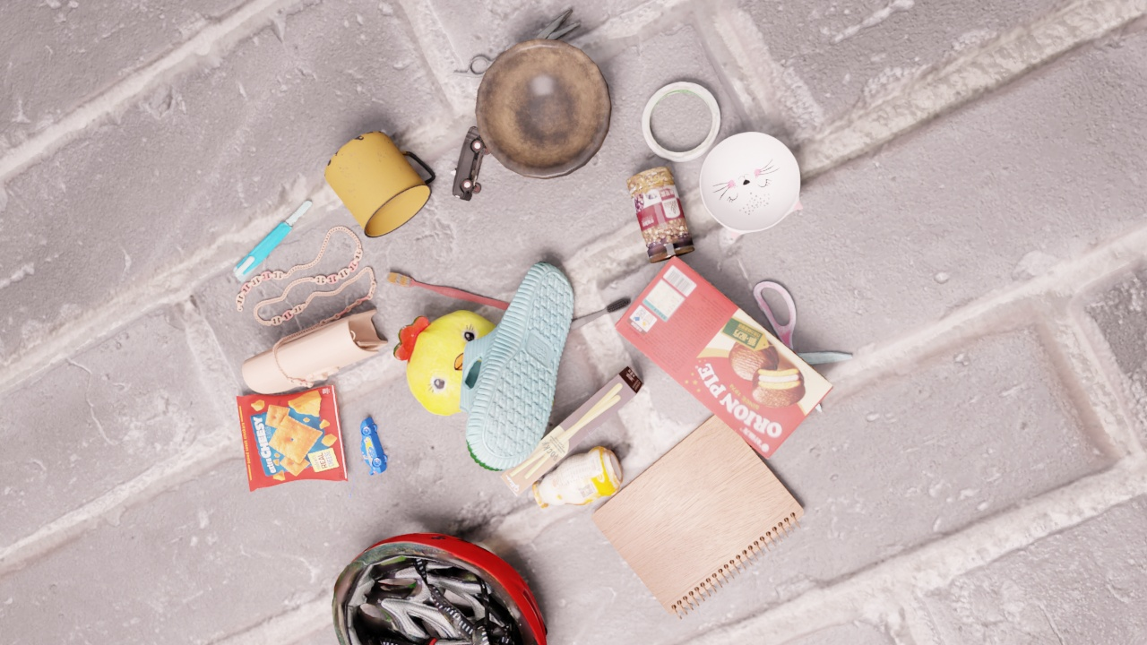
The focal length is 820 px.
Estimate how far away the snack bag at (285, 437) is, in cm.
109.5
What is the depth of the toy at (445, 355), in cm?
102.3
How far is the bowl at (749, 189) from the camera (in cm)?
97.0
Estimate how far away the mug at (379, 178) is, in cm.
103.3
